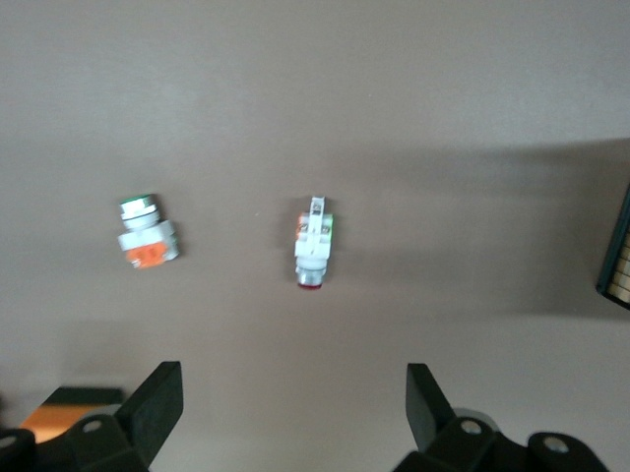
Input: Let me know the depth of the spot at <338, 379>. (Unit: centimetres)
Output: 41.4
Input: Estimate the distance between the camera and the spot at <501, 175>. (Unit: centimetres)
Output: 35.8
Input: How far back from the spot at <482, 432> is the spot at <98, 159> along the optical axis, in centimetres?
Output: 24.2
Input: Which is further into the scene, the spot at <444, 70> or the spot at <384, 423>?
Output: spot at <384, 423>
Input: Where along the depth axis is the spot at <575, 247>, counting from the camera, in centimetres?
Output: 37.9
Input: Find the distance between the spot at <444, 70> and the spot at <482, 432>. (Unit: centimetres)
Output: 31.1
